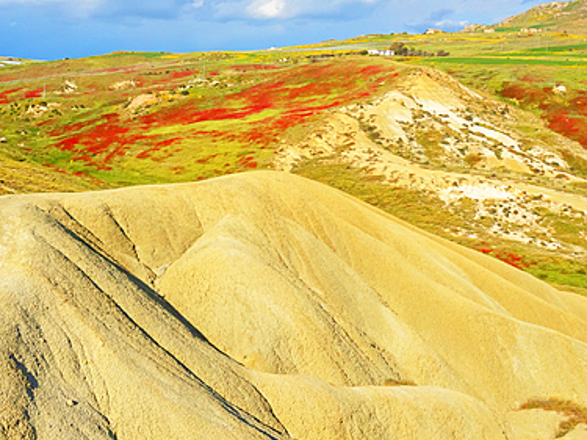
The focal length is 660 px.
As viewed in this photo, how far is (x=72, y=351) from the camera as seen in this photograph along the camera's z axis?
27.4m

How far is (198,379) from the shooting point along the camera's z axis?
30.9 metres

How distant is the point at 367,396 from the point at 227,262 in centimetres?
981

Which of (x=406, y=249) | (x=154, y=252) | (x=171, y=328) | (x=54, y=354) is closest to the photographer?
(x=54, y=354)

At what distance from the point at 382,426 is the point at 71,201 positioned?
20.9 m

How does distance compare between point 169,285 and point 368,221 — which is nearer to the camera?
point 169,285

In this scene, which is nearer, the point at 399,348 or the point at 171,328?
the point at 171,328

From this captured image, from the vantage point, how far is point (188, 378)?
30.2m

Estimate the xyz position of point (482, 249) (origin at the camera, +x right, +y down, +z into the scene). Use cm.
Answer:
(1997, 265, 8415)

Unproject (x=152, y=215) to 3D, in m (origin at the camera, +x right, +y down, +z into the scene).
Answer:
(-9.16, -0.22, 41.96)

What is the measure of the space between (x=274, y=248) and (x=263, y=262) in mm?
2718

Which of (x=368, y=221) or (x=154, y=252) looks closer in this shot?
(x=154, y=252)

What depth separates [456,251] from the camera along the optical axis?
171ft

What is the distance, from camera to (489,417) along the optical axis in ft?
124

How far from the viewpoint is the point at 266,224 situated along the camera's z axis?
43525mm

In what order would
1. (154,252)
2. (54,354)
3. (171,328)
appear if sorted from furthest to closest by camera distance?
1. (154,252)
2. (171,328)
3. (54,354)

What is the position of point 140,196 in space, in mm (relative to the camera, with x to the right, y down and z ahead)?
(-10243, -1439, 42972)

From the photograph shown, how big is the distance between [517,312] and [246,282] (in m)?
19.2

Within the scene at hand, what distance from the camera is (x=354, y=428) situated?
107 feet

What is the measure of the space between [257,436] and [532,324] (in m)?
23.3

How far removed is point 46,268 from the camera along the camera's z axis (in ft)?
99.2

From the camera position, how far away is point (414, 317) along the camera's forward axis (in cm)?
4377

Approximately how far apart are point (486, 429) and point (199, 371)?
46.7 feet
